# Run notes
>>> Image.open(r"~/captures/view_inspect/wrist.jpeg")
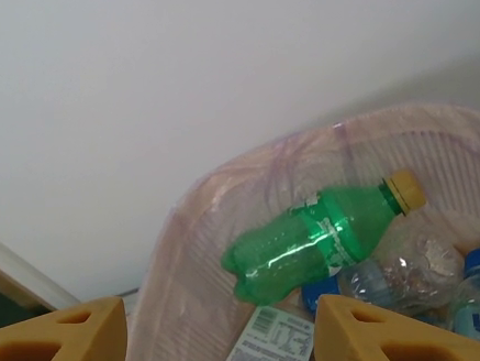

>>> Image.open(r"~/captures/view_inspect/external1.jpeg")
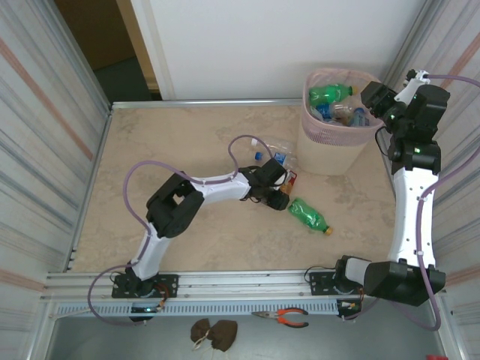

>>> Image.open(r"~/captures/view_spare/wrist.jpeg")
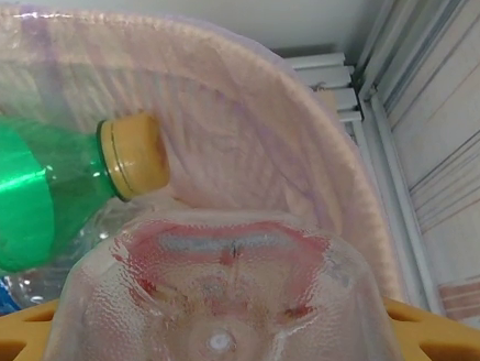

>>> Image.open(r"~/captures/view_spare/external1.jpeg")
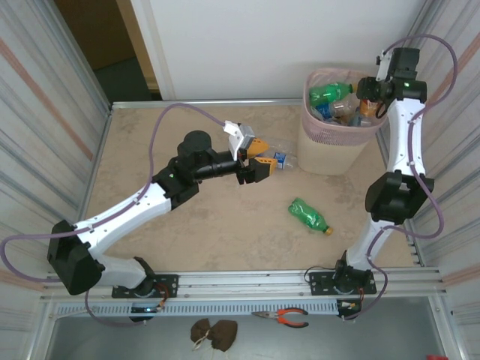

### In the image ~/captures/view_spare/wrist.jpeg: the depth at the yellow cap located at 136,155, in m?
approx. 0.153 m

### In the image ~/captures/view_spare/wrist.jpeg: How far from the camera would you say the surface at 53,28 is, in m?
approx. 0.128 m

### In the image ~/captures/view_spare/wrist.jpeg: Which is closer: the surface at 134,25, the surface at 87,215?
the surface at 134,25

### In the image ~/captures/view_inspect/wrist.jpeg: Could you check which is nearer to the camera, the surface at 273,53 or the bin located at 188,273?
the bin located at 188,273

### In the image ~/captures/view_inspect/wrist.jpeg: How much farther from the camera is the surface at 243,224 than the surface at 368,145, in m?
approx. 0.049 m

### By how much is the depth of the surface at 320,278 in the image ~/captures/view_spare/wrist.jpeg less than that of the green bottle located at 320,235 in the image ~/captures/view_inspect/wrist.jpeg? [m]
0.246 m

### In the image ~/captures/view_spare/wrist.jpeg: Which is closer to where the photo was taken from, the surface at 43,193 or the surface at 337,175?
the surface at 337,175

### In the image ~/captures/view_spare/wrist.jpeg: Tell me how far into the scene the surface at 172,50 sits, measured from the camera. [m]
approx. 0.129 m

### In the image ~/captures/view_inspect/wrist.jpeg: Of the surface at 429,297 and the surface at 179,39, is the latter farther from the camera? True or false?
true

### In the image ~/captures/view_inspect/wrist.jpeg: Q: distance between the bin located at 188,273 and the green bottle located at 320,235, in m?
approx. 0.103 m

